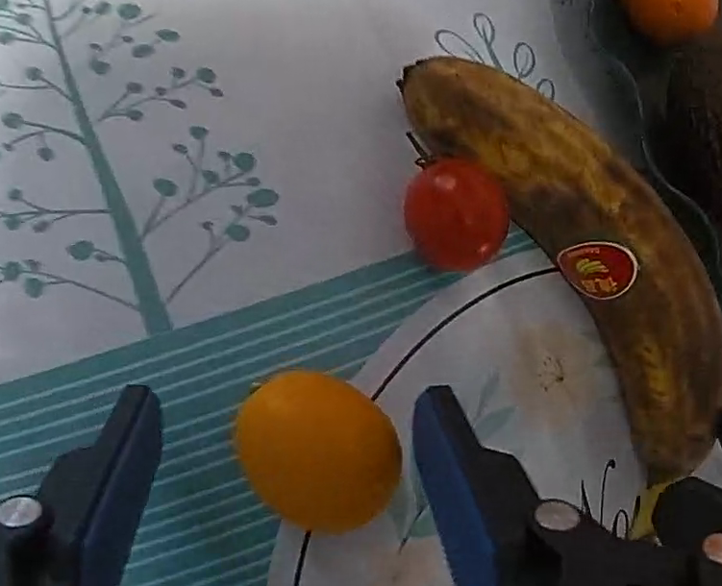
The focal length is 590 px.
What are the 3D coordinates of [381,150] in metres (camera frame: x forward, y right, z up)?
(0.162, 0.006, 0.040)

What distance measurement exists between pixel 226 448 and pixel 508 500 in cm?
7.1

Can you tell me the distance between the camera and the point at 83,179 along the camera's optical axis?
135 mm

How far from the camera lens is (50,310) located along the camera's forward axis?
0.13 metres

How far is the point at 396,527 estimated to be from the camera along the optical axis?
139 millimetres

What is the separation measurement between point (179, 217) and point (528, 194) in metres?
0.09

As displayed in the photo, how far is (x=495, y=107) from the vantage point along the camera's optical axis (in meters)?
0.14

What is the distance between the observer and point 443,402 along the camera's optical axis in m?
0.11

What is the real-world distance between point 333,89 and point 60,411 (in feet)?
0.37

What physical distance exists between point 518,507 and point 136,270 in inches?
3.96

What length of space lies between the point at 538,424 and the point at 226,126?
11.8 cm

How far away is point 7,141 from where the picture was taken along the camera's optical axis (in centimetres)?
13.1

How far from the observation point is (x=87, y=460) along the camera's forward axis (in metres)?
0.09

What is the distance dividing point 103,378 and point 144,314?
1.8 centimetres

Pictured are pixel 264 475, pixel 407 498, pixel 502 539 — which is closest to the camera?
pixel 502 539

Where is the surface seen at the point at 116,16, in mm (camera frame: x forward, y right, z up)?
(148, -70, 81)

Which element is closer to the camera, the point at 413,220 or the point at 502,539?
the point at 502,539

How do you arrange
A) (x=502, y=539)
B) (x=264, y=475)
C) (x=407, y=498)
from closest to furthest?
(x=502, y=539) → (x=264, y=475) → (x=407, y=498)

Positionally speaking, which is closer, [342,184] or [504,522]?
[504,522]

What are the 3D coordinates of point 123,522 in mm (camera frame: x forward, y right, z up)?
(84, -37, -37)

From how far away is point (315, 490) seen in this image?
0.11 m

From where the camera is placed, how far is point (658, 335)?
0.480 ft
